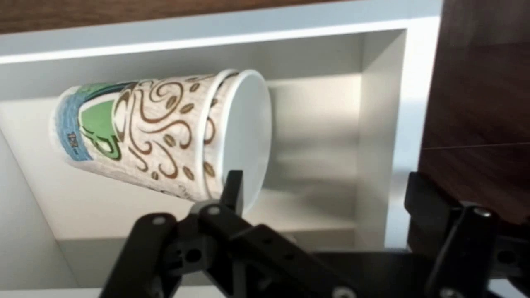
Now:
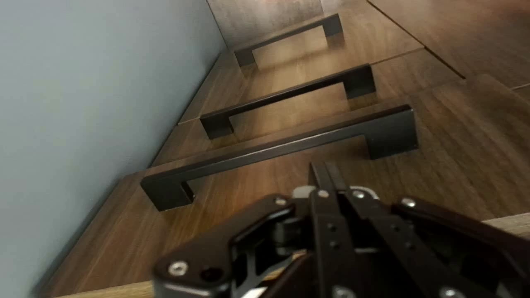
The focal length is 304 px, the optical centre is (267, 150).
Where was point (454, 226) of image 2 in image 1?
on the gripper
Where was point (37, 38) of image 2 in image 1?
out of view
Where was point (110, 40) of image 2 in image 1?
hidden
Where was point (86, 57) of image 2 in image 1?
hidden
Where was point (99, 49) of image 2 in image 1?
hidden
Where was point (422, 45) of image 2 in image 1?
hidden
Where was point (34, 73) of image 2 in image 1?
out of view
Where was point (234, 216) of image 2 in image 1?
on the gripper
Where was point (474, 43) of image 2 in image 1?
hidden
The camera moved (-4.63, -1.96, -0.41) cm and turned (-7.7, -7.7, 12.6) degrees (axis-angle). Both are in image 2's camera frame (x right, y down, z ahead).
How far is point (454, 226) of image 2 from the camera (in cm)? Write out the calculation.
In image 1: it moves with the camera, so can't triangulate
Depth by eye ≈ 10.5 cm
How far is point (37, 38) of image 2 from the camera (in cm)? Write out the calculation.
In image 1: out of view, so can't triangulate
Depth by eye ≈ 31.1 cm
